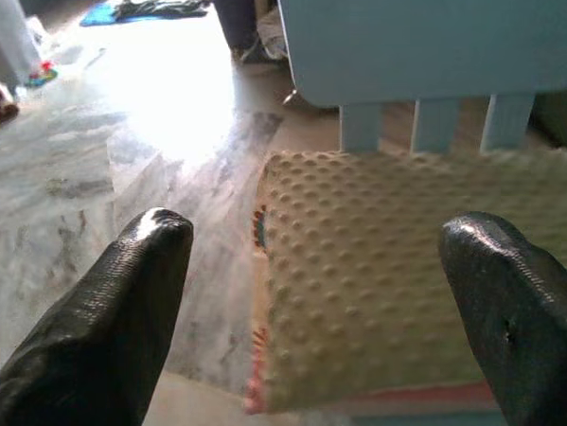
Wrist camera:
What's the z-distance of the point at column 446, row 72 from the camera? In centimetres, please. Roughly 42.5 cm.
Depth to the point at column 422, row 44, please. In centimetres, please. Roughly 40.8 cm.
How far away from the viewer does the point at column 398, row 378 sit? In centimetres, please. Roughly 28.7 cm.
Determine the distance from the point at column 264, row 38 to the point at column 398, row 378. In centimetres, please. Roughly 124.7 cm.
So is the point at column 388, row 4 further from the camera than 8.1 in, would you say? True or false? True.
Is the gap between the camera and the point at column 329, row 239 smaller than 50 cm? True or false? True.
